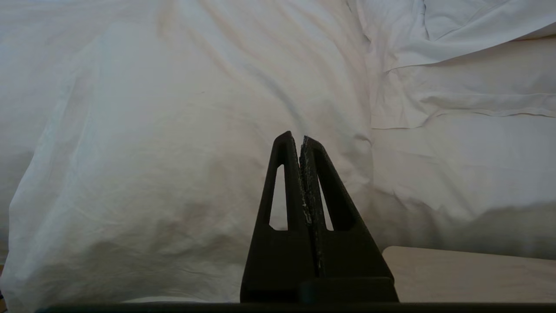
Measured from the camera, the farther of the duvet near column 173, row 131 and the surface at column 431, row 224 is the surface at column 431, row 224.
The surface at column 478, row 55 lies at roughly 37 cm from the camera.
